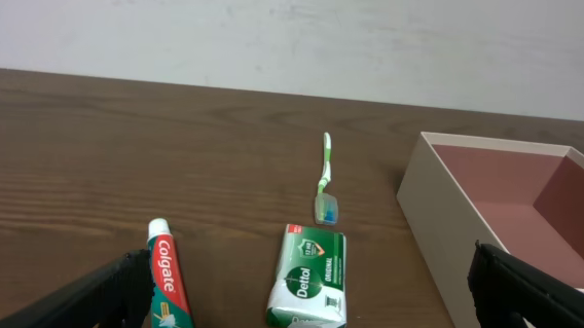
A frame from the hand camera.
Q: Need to align with the toothpaste tube at (x=171, y=308): what's my horizontal and vertical correction? In mm, please. Answer in JSON. Use signs: + is right and up.
A: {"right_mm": -93, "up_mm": -132}
Q: Sideways, where's the green soap packet compared to the fingertips? In mm, please. Answer in JSON. Positive means right.
A: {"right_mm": 2}
Q: Distance from the jaw tips to the toothpaste tube at (x=171, y=308) along the approach axis? In mm, please. Answer in JSON.
A: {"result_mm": 87}
Q: How far forward along the tool axis does the green soap packet sit relative to the gripper's fingertips? In mm, please. Answer in JSON.
A: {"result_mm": 100}
